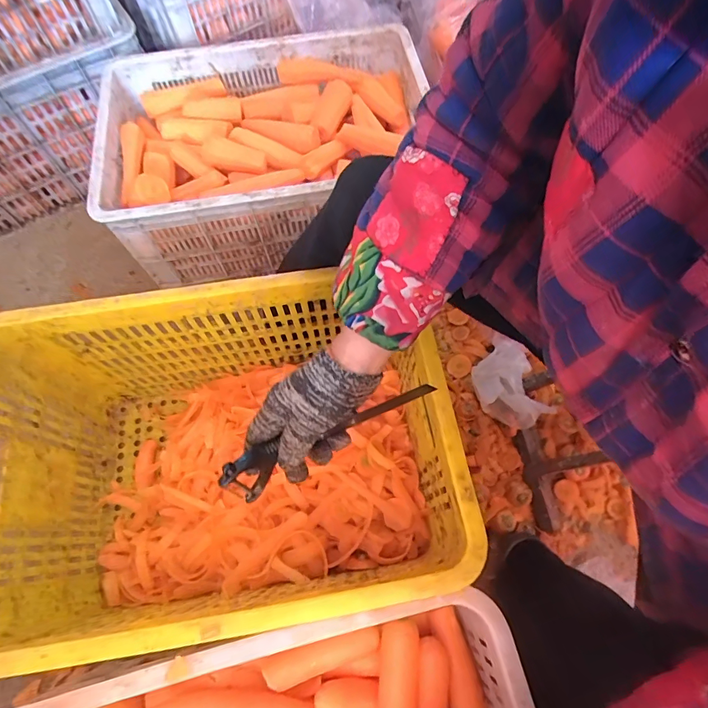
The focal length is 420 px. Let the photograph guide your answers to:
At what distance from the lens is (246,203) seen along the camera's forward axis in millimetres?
591

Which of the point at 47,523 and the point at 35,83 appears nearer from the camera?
the point at 47,523

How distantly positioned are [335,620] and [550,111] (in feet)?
1.39

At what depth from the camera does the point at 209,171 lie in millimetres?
650

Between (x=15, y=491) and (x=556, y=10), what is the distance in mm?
669

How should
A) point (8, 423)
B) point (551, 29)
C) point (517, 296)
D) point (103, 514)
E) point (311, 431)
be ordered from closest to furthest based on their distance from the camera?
point (551, 29) < point (311, 431) < point (517, 296) < point (8, 423) < point (103, 514)

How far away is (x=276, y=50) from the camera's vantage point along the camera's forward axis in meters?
0.73

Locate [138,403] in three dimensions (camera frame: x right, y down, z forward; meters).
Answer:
(-0.383, 0.088, 0.743)

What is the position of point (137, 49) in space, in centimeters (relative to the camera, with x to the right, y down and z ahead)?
(-37.9, -53.4, 73.1)

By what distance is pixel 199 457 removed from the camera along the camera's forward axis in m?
0.62

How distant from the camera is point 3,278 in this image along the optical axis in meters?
0.85

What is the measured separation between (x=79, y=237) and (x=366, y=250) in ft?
2.67

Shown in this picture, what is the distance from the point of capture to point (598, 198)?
7.37 inches

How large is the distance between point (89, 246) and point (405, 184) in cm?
81.5

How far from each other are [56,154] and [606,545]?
121.4 centimetres

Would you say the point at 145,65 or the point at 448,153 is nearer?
the point at 448,153

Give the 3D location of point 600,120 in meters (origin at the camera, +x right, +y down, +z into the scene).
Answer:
(0.101, -0.096, 0.172)

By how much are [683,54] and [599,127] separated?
0.03 metres

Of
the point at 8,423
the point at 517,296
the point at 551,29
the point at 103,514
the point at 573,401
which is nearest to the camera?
the point at 551,29

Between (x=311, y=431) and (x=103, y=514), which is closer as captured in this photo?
(x=311, y=431)

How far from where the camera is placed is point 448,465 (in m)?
0.43

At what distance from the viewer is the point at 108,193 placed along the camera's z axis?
0.62 meters

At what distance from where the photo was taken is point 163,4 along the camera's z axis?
2.499ft
